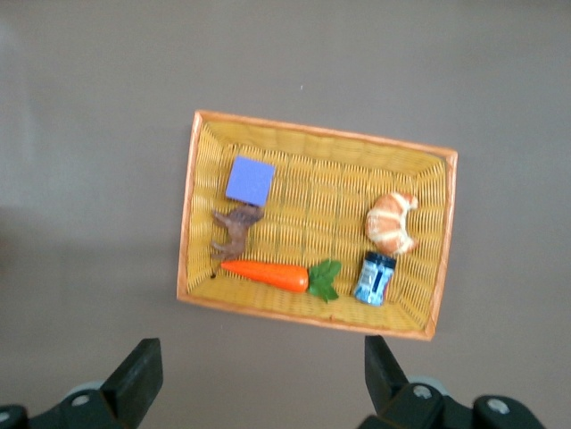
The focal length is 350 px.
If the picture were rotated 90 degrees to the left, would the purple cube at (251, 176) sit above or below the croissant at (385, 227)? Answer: Below
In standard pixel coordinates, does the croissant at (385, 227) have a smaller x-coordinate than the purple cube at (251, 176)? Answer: No
